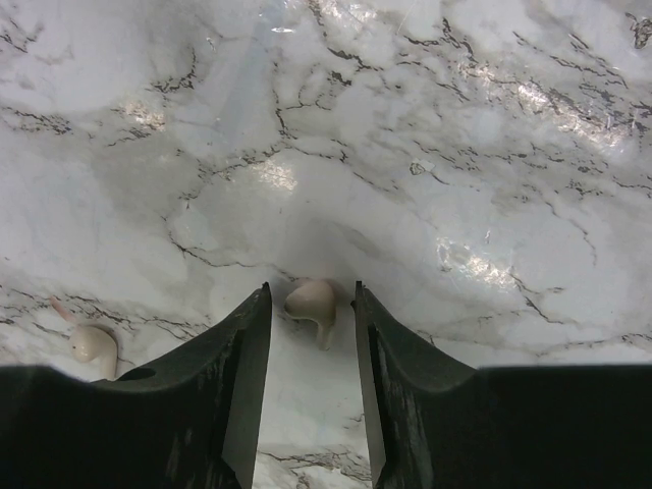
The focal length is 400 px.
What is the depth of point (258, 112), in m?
0.130
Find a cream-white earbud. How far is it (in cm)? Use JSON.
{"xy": [313, 301], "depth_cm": 14.6}
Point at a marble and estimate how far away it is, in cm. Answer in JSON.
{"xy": [446, 153], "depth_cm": 12.8}
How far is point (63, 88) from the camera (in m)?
0.135
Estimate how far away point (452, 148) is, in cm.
12.7
